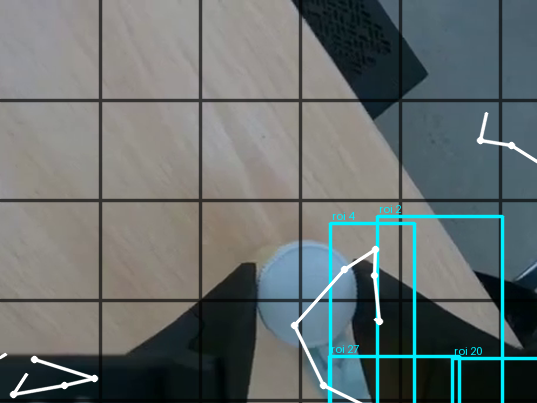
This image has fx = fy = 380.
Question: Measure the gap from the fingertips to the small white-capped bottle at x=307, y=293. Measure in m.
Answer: ~0.017 meters

